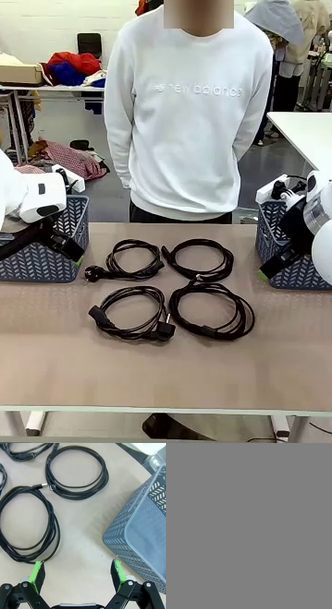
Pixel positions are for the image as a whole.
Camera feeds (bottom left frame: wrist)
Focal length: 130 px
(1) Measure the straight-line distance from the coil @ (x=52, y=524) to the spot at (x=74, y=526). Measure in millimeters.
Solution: Around 55 mm, point to point.
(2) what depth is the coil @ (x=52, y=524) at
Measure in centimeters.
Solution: Close to 25.8 cm.
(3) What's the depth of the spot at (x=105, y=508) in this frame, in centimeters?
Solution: Roughly 30.9 cm.
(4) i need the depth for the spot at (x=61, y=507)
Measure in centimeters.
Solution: That's 28.7 cm.
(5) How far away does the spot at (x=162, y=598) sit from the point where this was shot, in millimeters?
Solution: Maybe 310 mm.
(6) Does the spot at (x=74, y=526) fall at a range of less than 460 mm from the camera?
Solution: yes
